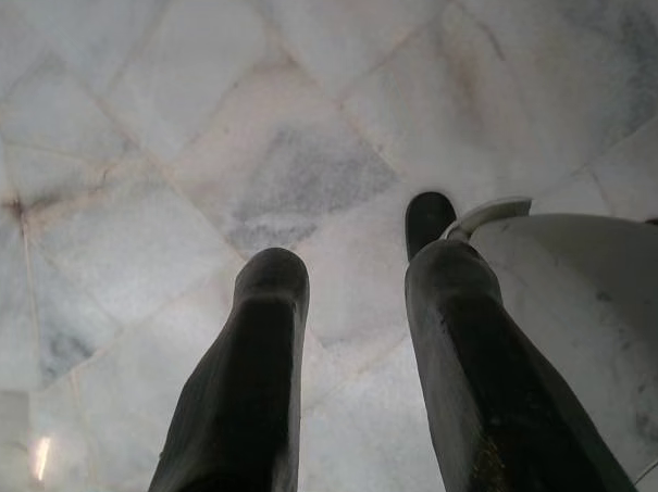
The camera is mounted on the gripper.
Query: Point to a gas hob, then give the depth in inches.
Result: Gas hob not visible.
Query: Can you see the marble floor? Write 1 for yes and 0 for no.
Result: 1
